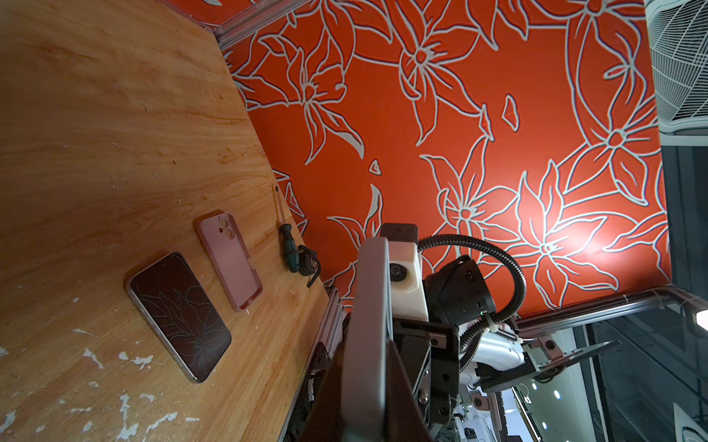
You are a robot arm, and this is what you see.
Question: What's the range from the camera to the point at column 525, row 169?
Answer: 65.9 centimeters

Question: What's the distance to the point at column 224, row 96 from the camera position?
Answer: 55.1 centimeters

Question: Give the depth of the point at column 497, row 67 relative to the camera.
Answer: 60.9 centimeters

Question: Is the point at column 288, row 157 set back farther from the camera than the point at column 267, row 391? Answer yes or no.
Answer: yes

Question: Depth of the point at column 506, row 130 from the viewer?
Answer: 64.1 centimeters

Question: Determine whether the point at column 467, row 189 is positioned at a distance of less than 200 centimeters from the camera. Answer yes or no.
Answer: yes

